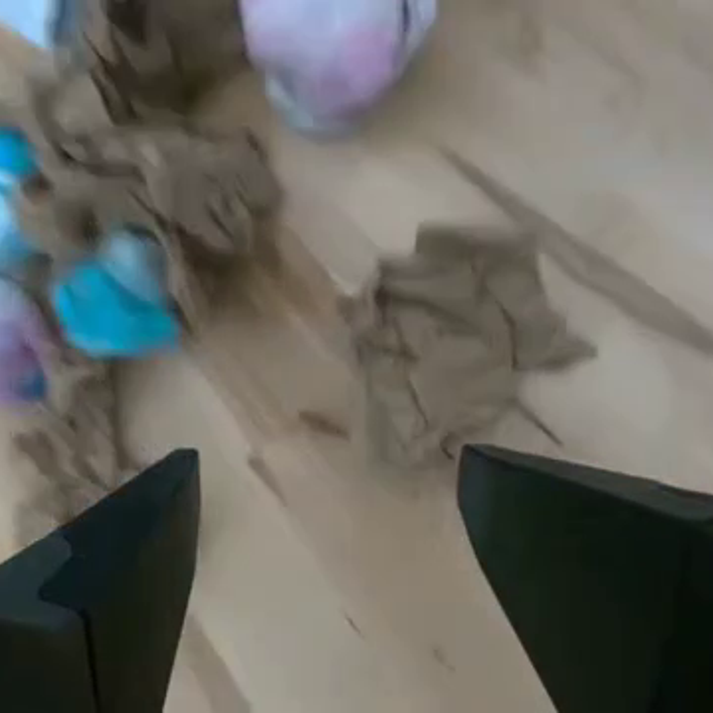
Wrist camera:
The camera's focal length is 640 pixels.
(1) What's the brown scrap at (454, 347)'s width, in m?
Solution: 0.058
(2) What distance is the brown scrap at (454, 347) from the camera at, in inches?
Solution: 7.1
